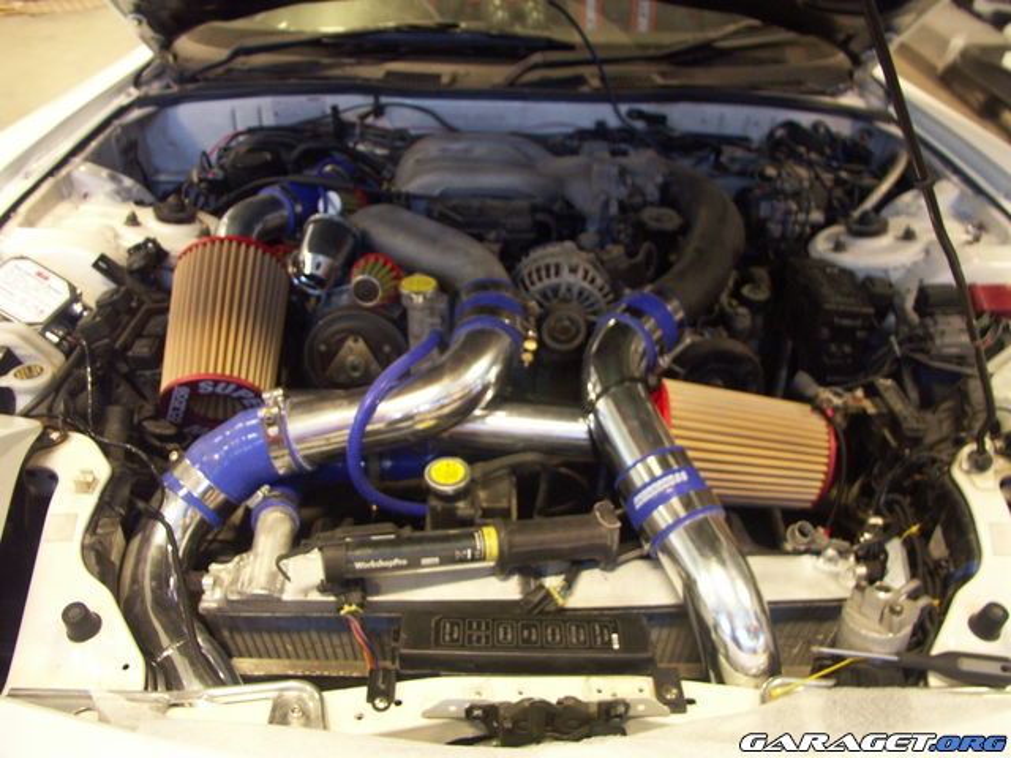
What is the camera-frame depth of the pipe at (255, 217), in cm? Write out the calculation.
Opposite edges: (215, 235), (290, 200)
Physical span across the line of sight ≈ 11.6 cm
Span in pixels = √((290 − 215)² + (235 − 200)²) = 83 px
Focal length ≈ 820 px
Distance = focal length × physical span ÷ span in pixels = 820 × 11.6 ÷ 83 = 114.6 cm
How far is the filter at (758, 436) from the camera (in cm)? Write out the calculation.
Opposite edges: (662, 418), (837, 449)
Physical span across the line of sight ≈ 22.3 cm
Span in pixels = √((837 − 662)² + (449 − 418)²) = 178 px
Distance = focal length × physical span ÷ span in pixels = 820 × 22.3 ÷ 178 = 102.7 cm
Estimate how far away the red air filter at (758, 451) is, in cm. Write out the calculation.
Opposite edges: (662, 418), (837, 449)
Physical span across the line of sight ≈ 22.4 cm
Span in pixels = √((837 − 662)² + (449 − 418)²) = 178 px
Distance = focal length × physical span ÷ span in pixels = 820 × 22.4 ÷ 178 = 103.2 cm
